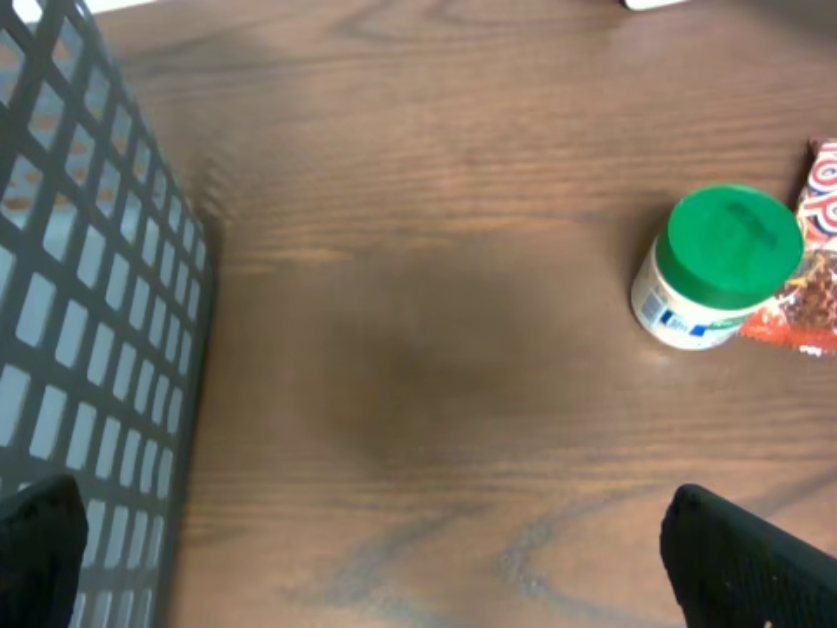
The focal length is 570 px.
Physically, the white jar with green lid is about 0.10m in length.
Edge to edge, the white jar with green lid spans 0.06m.
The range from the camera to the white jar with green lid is 0.29m.
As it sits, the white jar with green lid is 0.08m tall.
